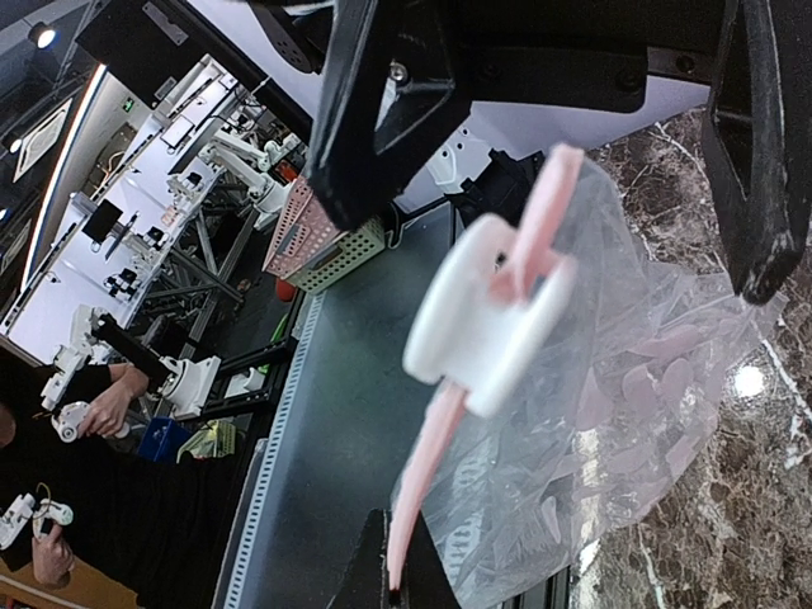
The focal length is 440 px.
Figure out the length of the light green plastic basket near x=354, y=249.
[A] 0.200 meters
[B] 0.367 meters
A
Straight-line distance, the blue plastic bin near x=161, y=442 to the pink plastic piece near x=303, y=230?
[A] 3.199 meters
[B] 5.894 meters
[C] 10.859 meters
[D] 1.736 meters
D
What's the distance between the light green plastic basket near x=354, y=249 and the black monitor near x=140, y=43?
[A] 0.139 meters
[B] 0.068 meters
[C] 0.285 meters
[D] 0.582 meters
D
